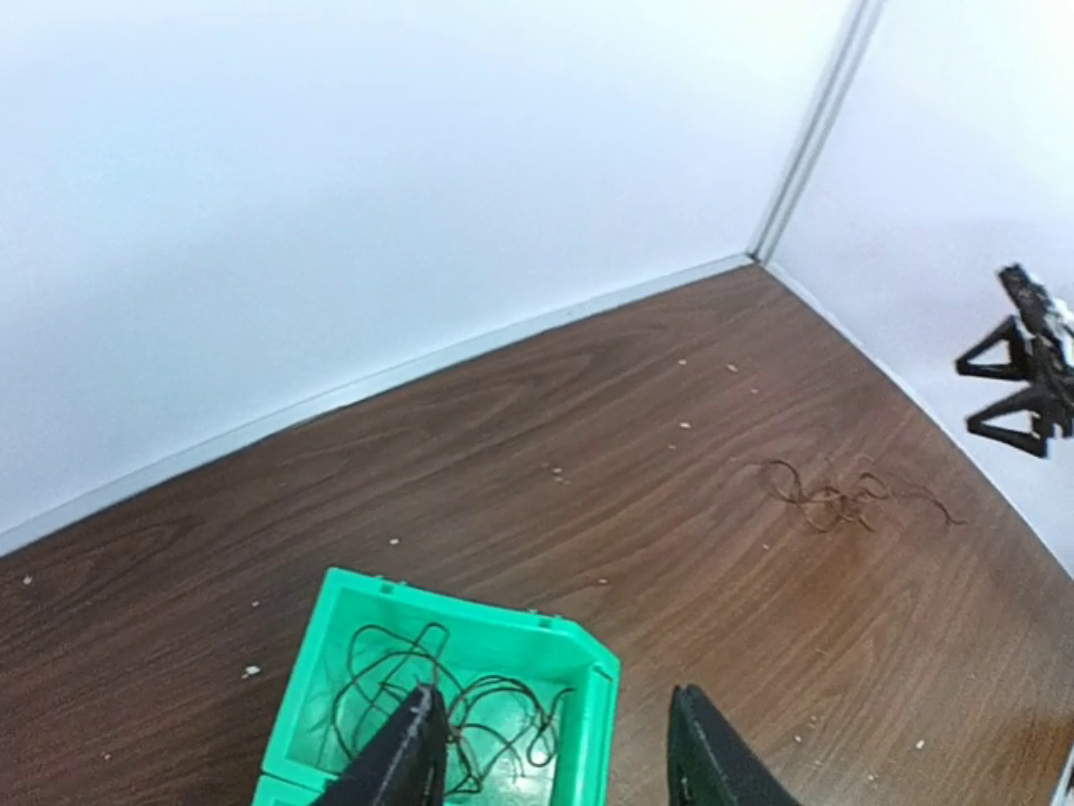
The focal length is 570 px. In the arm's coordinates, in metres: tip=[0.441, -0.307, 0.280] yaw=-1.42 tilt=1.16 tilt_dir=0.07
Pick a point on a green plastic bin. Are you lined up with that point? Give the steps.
Green plastic bin: at (549, 654)
Where the gripper would land if lowered straight down: (480, 795)
Error right in the image ≈ 0.034 m
Error up in the image ≈ 0.083 m
Image right, in the arm's axes = (cos(yaw), sin(yaw)) = (cos(-1.42), sin(-1.42)) = (0.150, -0.989)
Image up, in the arm's axes = (-sin(yaw), cos(yaw)) = (0.989, 0.150)
Move = error right × image right + error up × image up = 0.034 × (0.150, -0.989) + 0.083 × (0.989, 0.150) = (0.087, -0.021) m
New position = tip + move = (0.441, -0.307) + (0.087, -0.021) = (0.528, -0.328) m
Distance to move = √(0.087² + (-0.021)²) = 0.089 m
Lined up (within 0.02 m)? 0.089 ≥ 0.02, so no
